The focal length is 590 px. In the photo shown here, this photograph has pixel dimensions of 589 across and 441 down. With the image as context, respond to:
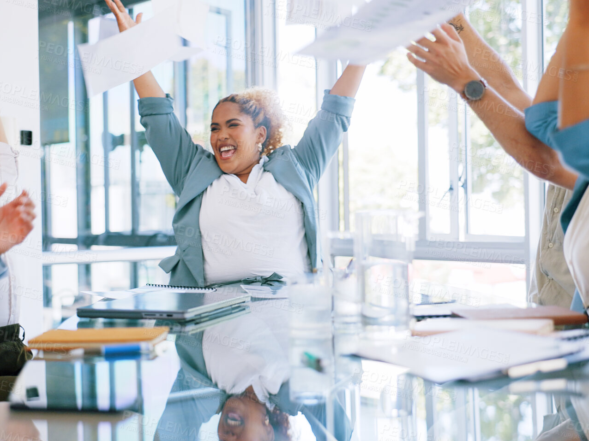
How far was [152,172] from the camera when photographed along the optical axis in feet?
12.6

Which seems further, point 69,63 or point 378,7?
point 69,63

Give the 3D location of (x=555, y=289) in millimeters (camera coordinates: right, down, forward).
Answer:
(781, 206, 1799)

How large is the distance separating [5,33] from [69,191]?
0.89 meters

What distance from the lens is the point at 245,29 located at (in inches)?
178

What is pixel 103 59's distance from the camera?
150 centimetres

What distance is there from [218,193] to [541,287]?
3.88ft

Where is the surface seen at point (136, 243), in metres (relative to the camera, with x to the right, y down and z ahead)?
(-1.01, 0.15, 3.73)

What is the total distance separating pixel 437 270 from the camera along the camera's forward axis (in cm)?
362

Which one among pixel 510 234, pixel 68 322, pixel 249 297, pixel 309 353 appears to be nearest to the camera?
pixel 309 353

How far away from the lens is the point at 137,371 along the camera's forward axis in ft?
2.60

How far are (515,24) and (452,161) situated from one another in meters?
0.80

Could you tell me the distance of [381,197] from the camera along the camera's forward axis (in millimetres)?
4045

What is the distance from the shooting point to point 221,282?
2164 millimetres

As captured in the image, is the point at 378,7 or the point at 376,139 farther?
the point at 376,139

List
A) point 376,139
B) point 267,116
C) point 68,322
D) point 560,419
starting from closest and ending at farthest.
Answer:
point 560,419, point 68,322, point 267,116, point 376,139

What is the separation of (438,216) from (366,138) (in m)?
0.84

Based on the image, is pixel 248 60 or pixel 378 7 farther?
pixel 248 60

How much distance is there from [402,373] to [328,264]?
33cm

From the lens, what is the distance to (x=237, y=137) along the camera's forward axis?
95.1 inches

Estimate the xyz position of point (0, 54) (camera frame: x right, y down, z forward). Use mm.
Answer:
(-1469, -829, 2881)

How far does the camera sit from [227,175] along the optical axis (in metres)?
2.37

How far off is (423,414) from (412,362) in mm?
172
